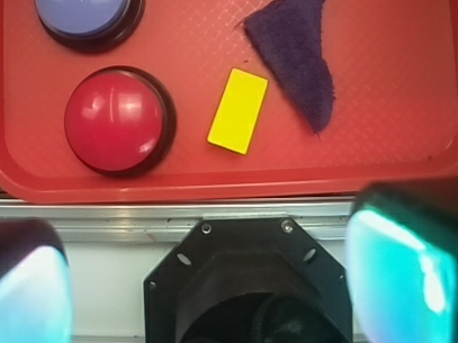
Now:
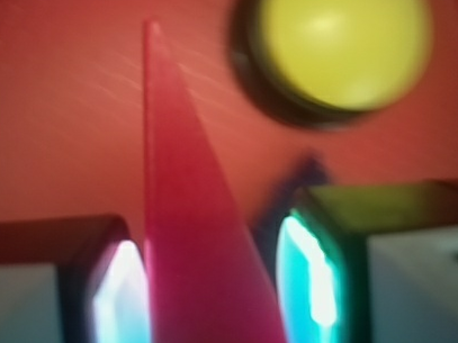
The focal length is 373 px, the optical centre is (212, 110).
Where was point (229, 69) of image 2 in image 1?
out of view
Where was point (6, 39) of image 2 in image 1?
out of view
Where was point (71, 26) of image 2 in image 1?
out of view
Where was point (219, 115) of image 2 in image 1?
out of view
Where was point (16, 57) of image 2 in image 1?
out of view
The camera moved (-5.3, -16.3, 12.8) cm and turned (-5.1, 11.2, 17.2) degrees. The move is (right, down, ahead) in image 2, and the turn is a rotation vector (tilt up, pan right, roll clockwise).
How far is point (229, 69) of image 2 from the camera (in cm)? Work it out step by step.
Match in image 1: out of view, so can't triangulate
Depth ≈ 16.4 cm
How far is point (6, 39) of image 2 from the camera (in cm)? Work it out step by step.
Match in image 1: out of view, so can't triangulate
Depth ≈ 14.6 cm
